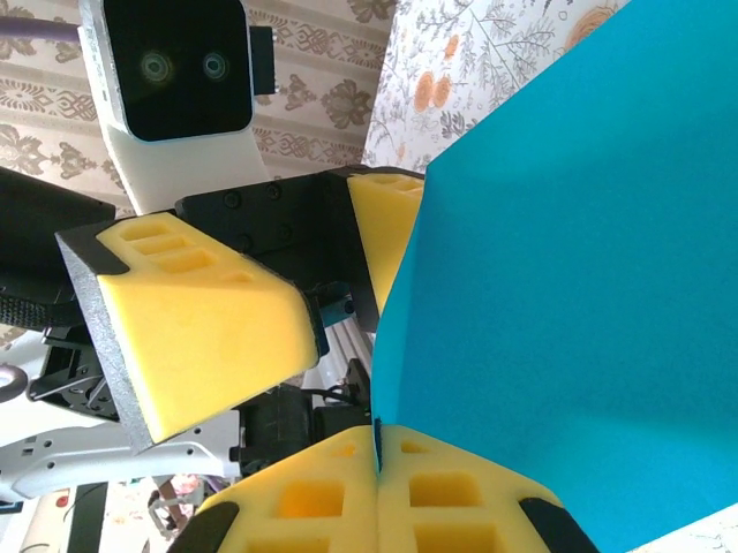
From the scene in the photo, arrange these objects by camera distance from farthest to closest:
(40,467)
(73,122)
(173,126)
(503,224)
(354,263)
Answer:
(73,122) > (40,467) > (354,263) > (173,126) > (503,224)

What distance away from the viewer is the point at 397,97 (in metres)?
0.52

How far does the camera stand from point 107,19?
0.12 metres

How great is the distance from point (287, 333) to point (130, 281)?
31 mm

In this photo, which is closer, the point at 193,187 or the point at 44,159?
the point at 193,187

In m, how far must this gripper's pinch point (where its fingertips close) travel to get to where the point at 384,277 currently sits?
0.07

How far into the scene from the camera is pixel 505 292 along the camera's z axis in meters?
0.12

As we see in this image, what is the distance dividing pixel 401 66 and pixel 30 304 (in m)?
0.45

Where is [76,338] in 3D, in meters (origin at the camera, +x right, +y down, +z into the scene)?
(-0.149, 0.031, 0.225)

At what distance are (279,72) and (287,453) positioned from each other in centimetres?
47.6

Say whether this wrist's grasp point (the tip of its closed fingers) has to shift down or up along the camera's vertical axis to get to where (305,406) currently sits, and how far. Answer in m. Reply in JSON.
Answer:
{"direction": "down", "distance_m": 0.097}

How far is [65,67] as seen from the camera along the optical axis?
1.734 feet

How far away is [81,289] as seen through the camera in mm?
101

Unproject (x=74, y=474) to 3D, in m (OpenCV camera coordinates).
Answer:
(-0.251, 0.167, 0.375)

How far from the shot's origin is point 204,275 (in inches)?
3.41

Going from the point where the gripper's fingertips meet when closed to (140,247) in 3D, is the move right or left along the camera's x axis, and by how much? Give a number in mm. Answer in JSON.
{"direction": "left", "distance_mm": 53}

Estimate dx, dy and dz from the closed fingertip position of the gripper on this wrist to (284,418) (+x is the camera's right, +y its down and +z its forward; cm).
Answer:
(-8.6, 10.2, 34.0)

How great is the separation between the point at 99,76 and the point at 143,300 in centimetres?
8.7

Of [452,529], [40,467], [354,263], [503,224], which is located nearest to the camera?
[452,529]

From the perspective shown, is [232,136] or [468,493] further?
[232,136]

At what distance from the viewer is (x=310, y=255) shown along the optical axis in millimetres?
173

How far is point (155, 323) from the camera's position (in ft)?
0.27

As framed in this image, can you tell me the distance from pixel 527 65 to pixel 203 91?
0.24 m

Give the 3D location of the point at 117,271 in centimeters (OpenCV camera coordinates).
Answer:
(-4.9, -0.1, 8.6)

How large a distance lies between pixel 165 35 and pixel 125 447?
371 millimetres

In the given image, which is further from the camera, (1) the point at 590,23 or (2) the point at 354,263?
(1) the point at 590,23

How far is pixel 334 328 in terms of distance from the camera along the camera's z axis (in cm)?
67.4
